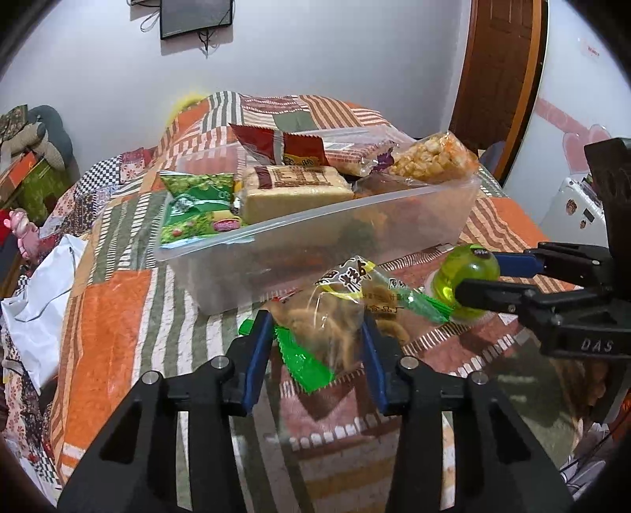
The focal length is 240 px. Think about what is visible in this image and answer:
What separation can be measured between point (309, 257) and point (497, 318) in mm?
158

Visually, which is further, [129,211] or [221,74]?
[221,74]

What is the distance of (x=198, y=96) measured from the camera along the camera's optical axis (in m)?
1.06

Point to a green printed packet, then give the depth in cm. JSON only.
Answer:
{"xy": [196, 205], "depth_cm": 13.2}

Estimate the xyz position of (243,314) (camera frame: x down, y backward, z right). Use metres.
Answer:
(0.043, -0.164, -0.053)

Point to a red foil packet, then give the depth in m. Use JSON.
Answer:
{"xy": [276, 145], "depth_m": 0.168}

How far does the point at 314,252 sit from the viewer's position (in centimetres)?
15.9

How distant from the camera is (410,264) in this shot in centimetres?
20.5

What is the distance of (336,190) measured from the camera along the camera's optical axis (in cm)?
15.4

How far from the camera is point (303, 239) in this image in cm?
14.5

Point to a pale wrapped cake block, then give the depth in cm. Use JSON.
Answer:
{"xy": [295, 190], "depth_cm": 14.6}

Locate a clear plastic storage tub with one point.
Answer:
[315,237]

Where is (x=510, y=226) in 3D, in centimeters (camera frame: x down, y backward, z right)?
(-3.8, -25.1, 26.4)

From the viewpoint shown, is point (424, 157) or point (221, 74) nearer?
point (424, 157)

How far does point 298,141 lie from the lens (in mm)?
161

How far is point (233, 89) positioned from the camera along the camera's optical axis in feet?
3.70

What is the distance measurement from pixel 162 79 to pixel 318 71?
966mm

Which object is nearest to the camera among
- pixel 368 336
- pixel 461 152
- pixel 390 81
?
pixel 368 336

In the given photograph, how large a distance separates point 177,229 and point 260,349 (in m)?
0.09

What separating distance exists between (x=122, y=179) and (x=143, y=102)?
2.377 feet

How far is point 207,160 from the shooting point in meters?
0.23

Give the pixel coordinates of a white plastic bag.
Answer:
[43,300]
